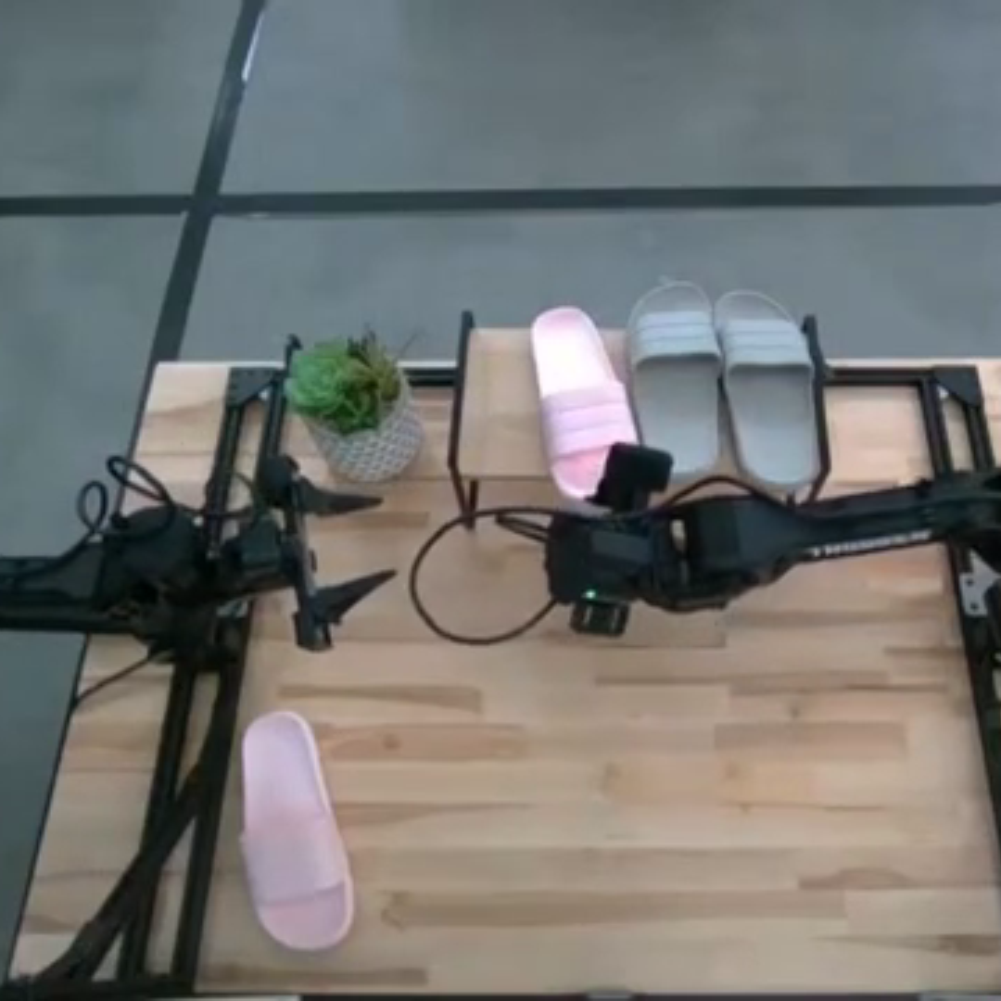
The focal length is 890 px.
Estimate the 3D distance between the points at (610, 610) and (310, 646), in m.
0.277
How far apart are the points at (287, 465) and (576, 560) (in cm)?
31.4
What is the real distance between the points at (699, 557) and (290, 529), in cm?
40.2
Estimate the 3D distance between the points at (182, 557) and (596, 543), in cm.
35.8
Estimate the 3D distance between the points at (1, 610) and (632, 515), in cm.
63.8
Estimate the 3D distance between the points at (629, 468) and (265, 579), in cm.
34.4
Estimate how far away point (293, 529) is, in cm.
84.6
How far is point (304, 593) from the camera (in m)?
0.820
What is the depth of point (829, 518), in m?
0.677
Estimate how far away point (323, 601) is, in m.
0.808
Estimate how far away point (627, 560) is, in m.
0.694
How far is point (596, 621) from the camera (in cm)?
83.8
